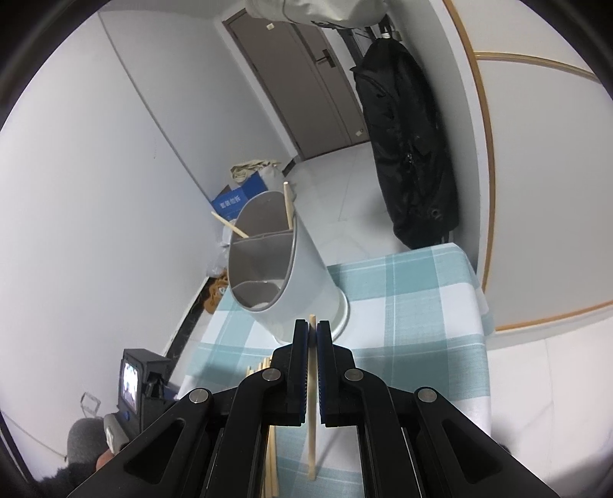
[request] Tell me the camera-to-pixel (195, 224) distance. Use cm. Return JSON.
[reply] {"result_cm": 127.1}
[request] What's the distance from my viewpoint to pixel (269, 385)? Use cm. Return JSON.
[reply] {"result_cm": 7.1}
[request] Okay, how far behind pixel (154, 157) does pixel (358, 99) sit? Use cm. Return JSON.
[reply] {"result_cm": 84.0}
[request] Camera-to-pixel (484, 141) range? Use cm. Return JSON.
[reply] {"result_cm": 18.4}
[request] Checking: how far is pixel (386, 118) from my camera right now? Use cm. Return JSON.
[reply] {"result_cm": 30.8}
